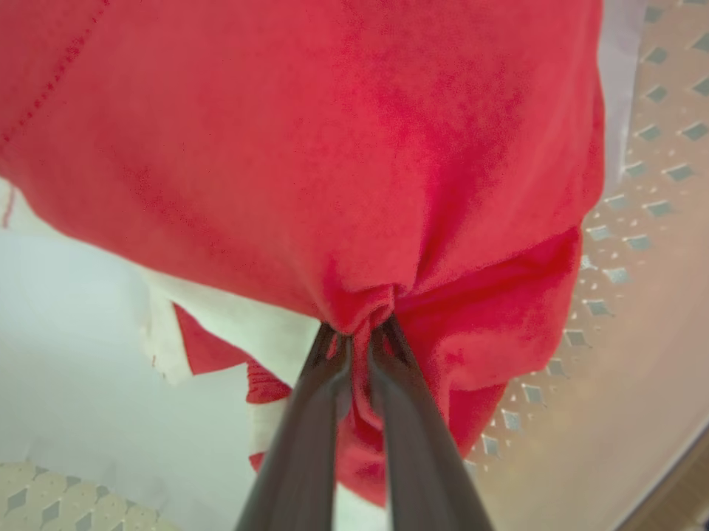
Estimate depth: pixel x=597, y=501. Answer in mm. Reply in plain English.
From the viewpoint of this photo, pixel x=597, y=501 is 94 mm away.
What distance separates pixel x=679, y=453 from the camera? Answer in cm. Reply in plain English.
The camera sees pixel x=679, y=453 at a depth of 8.4 cm.
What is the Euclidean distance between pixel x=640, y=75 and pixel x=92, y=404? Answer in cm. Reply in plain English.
Pixel x=640, y=75 and pixel x=92, y=404 are 23.6 cm apart.
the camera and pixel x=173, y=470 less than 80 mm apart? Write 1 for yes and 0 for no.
0
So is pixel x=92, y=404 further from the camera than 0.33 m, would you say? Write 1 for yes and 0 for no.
0
